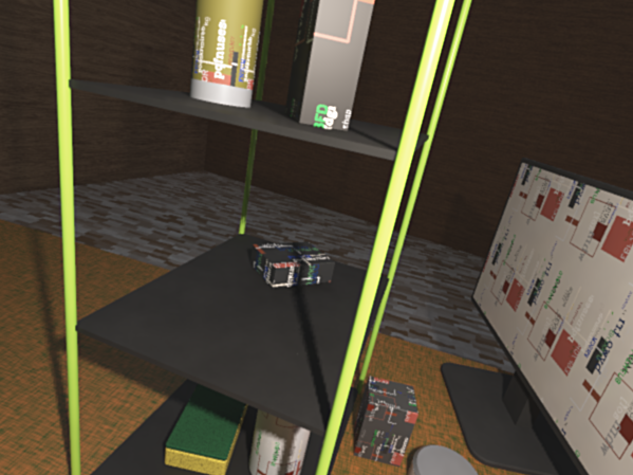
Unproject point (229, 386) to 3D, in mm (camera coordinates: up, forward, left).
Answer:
(-117, 306, 69)

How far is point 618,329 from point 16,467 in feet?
2.238

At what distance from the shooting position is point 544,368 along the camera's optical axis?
55.9 centimetres

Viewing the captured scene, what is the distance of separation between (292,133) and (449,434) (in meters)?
0.547

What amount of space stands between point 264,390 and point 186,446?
20.6 centimetres

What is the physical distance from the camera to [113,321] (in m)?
0.353

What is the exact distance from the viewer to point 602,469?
0.428 metres

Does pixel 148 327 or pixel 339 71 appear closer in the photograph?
pixel 339 71

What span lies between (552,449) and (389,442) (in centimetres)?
27.3

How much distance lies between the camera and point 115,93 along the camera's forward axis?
10.25 inches

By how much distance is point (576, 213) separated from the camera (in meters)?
0.559

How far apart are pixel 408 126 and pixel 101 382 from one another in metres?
0.561

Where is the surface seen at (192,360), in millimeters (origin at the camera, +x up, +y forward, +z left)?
(-103, 326, 104)

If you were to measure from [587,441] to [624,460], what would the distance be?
0.053m

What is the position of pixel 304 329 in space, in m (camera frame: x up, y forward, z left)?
(-0.094, 0.400, 0.012)

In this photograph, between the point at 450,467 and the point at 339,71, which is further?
the point at 450,467

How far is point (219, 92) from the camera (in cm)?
32.2

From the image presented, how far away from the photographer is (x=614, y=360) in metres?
0.442

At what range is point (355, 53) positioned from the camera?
262mm

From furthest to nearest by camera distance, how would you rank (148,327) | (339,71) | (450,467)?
(450,467)
(148,327)
(339,71)

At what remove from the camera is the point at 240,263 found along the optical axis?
515 mm

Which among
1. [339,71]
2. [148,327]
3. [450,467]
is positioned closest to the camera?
[339,71]
